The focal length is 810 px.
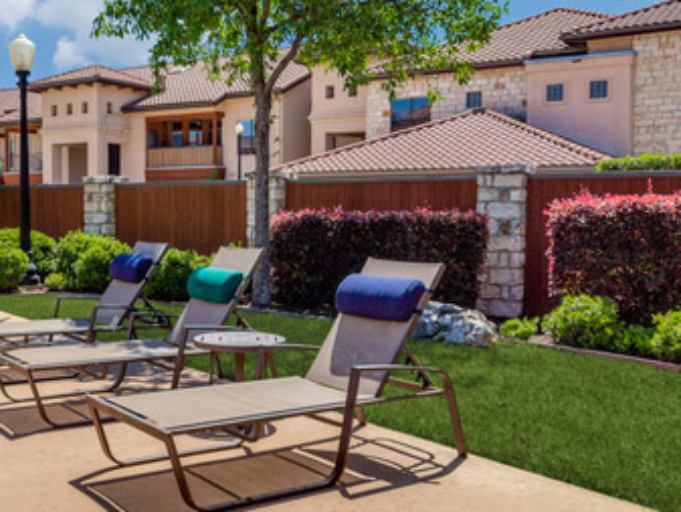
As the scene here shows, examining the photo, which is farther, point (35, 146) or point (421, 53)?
point (35, 146)

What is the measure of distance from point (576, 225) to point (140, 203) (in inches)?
375

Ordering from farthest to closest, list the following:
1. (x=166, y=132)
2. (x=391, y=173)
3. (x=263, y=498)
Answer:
1. (x=166, y=132)
2. (x=391, y=173)
3. (x=263, y=498)

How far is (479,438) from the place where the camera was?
5544 millimetres

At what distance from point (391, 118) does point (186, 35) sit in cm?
1983

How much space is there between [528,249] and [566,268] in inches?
71.0

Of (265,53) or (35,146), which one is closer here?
(265,53)

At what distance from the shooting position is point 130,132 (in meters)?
39.8

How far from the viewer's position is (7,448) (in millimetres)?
4875

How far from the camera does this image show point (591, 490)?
183 inches

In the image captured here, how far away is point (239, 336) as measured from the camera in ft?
20.0

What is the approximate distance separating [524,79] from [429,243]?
18.6 m

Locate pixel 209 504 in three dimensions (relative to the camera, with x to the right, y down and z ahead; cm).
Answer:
(-67, 126, 412)

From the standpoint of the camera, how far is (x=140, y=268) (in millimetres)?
7855

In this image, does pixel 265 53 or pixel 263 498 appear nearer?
pixel 263 498

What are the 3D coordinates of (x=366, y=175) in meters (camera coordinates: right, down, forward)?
(0.67, -2.21, 22.52)

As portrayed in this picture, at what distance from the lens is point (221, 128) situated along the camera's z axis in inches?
1488

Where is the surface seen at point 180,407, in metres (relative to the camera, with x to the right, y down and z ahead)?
(-0.87, 0.83, 4.40)

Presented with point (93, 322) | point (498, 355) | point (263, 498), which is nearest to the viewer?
point (263, 498)

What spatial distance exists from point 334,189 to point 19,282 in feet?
19.2

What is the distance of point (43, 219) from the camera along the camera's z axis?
62.2ft

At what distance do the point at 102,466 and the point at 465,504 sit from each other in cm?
204

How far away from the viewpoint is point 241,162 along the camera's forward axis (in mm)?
37589
